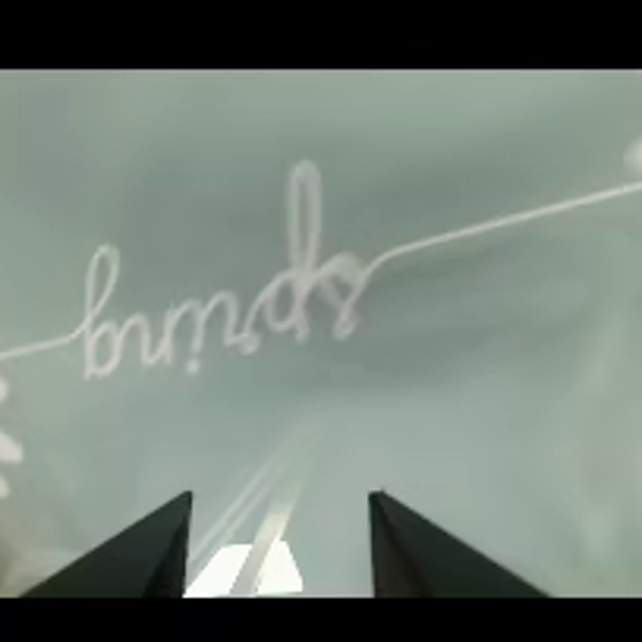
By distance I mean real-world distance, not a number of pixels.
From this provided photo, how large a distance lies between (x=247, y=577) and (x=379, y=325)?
10.0cm

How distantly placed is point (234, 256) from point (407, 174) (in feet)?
0.170

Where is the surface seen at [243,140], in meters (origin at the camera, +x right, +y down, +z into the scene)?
(-0.020, -0.047, 0.190)

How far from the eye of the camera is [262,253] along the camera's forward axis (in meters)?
0.196

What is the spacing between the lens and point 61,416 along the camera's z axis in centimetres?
23.6

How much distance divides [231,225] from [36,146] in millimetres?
65

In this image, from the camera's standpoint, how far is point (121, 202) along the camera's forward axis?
0.677 feet

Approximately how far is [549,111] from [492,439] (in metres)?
0.080

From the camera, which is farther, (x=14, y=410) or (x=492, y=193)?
(x=14, y=410)

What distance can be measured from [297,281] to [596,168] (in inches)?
3.00

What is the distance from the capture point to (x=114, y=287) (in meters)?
0.214

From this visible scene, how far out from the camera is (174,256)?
205mm

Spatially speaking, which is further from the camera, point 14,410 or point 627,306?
point 14,410

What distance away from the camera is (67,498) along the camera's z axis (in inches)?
9.69

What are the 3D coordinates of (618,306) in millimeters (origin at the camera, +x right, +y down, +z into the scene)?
(68, -3, 171)

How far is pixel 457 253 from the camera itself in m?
0.180

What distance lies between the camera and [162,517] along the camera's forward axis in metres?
0.169

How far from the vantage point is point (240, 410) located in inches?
8.35

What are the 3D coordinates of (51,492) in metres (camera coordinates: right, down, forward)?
(-0.095, 0.061, 0.248)
